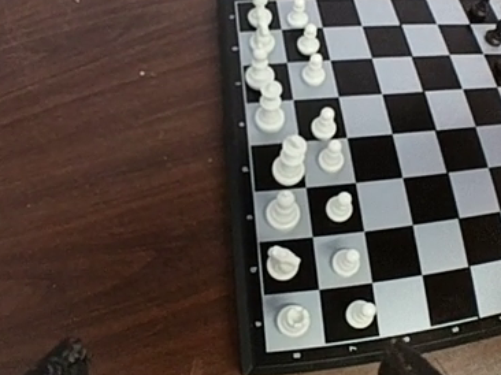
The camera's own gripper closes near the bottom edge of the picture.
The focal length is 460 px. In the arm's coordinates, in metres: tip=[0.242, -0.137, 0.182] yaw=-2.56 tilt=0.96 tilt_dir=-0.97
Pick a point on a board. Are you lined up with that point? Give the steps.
Board: pixel (461, 264)
Where the gripper would land if it went straight down: (243, 370)
Error right in the picture ≈ 0.132 m
Error up in the picture ≈ 0.053 m
Picture right, in the arm's axes = (cos(yaw), sin(yaw)) = (cos(-2.56), sin(-2.56)) = (-0.836, -0.549)
Picture up, in the arm's axes = (-sin(yaw), cos(yaw)) = (0.549, -0.836)
Move = error right × picture right + error up × picture up = 0.132 × (-0.836, -0.549) + 0.053 × (0.549, -0.836) = (-0.081, -0.117) m
Goal = tip + move = (0.242, -0.137) + (-0.081, -0.117) = (0.161, -0.254) m
Length of the move = √((-0.081)² + (-0.117)²) = 0.142 m
Lined up (within 0.02 m)? 0.142 ≥ 0.02, so no
